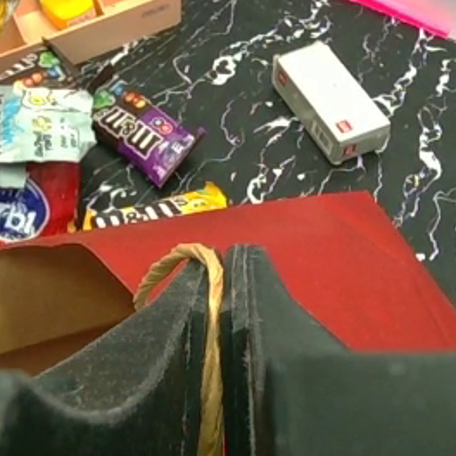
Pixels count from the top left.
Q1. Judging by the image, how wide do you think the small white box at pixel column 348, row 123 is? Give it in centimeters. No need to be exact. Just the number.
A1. 6

